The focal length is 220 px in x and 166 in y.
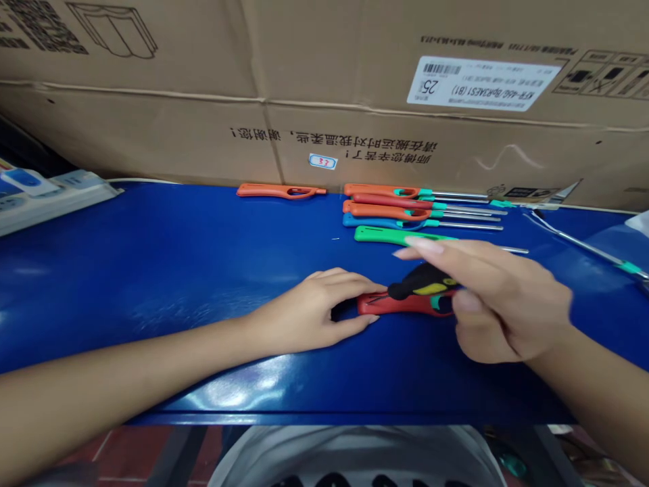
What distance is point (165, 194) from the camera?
0.407 m

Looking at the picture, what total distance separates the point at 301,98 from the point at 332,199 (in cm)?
18.3

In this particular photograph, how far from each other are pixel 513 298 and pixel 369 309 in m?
0.166

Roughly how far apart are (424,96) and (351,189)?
0.172 metres

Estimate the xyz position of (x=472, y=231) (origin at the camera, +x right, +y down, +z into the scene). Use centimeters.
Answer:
(25.5, -2.7, 34.9)

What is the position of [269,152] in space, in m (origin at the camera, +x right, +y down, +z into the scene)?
(-0.081, -0.183, 0.339)

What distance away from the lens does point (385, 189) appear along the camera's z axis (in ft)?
1.180

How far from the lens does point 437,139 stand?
287 mm

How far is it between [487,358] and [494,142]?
0.349 metres

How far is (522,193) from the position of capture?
374 millimetres

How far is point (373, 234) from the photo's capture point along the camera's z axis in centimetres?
31.9

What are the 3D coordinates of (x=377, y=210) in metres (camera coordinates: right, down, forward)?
(0.083, -0.068, 0.326)

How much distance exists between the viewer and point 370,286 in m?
0.221

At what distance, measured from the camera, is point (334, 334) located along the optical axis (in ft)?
0.666

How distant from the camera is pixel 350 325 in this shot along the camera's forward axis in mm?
214

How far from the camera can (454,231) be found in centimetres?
34.4
